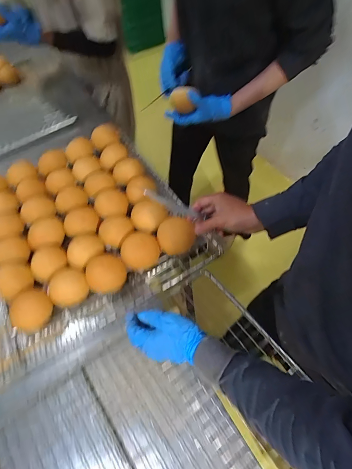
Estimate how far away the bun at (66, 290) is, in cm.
58.5
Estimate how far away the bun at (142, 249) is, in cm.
59.8
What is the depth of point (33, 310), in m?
0.543
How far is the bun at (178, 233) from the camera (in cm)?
61.3
